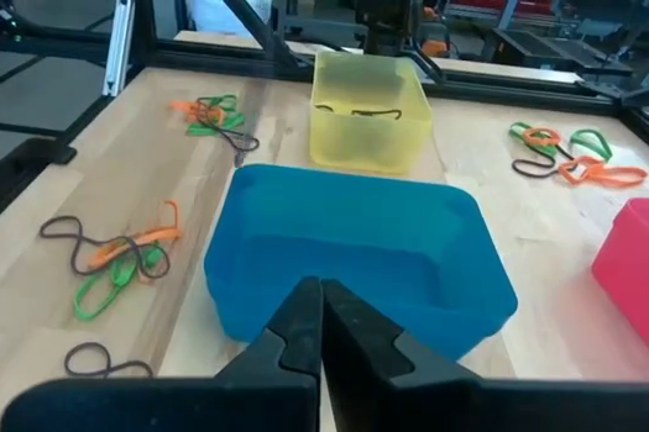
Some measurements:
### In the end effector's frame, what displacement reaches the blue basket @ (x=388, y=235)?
3.1in to the right, 2.9in down, 8.7in forward

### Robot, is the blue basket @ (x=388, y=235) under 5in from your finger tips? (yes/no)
No

